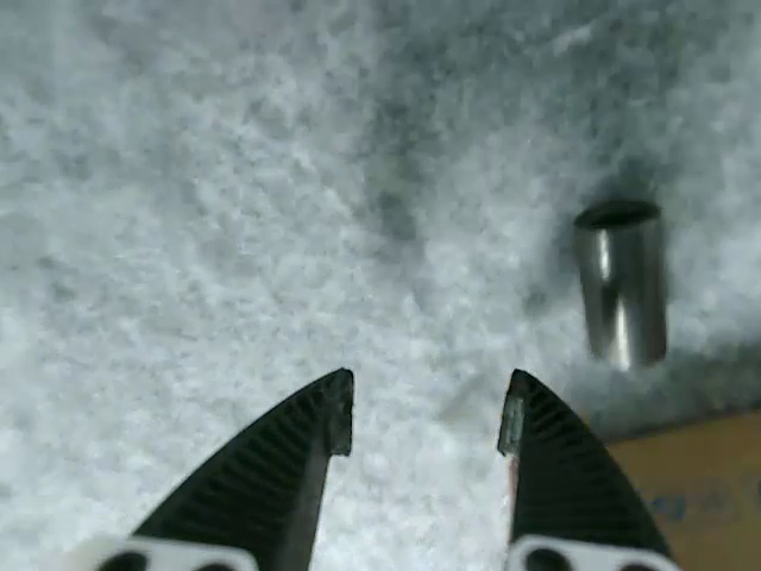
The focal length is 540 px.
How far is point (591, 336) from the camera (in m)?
0.132
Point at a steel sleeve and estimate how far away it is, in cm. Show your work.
Pixel: (621, 284)
Edge pixels: (617, 199), (624, 369)
Apparent span = sqrt((624 - 617)^2 + (369 - 199)^2) = 170 px
Actual span ≈ 4.1 cm
Depth = focal length * actual span / apparent span = 540 * 4.1 / 170 = 13.0 cm
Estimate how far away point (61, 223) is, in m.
0.137
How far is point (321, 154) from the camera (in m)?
0.126
